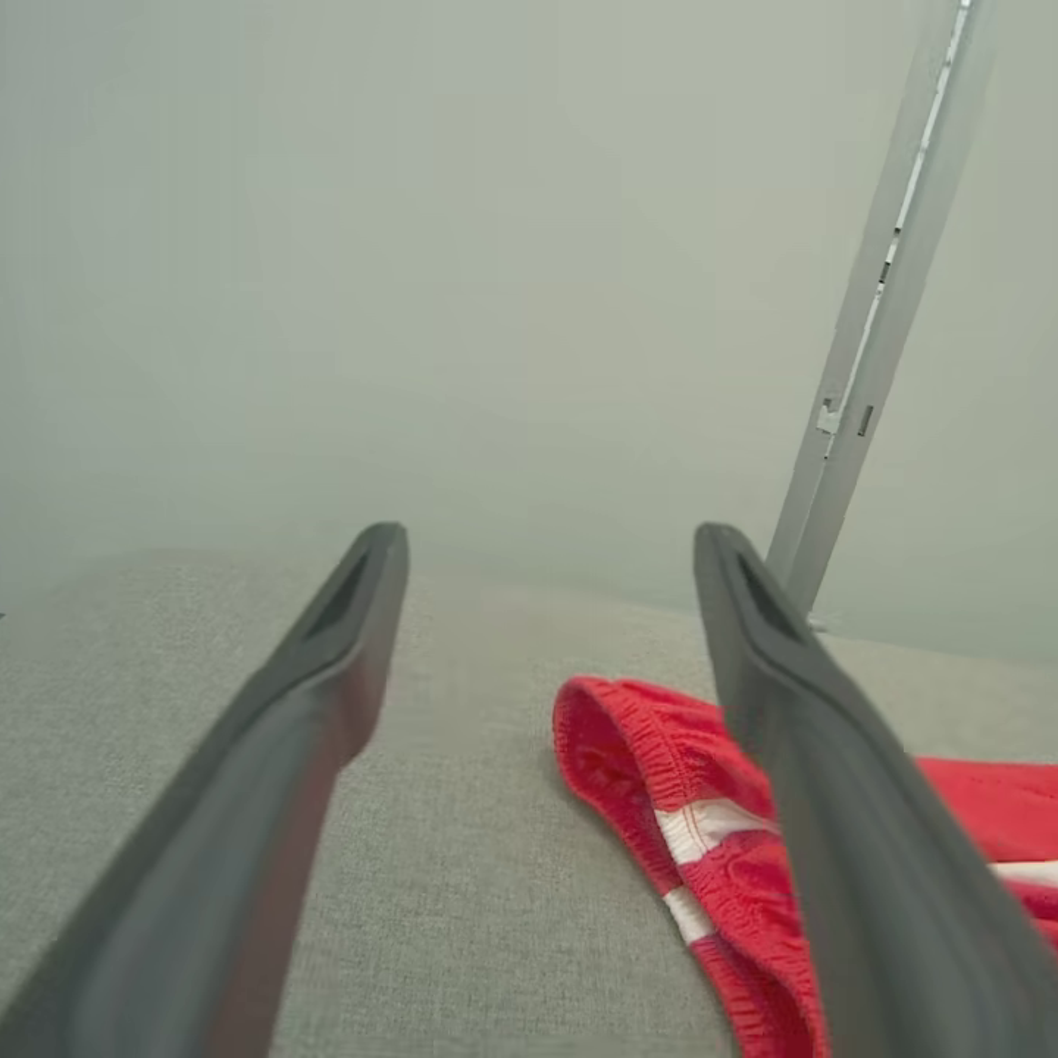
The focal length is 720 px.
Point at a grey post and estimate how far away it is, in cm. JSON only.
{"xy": [948, 75], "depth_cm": 66.1}
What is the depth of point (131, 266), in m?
0.73
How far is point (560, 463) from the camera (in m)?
0.81
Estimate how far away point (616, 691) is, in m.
0.32
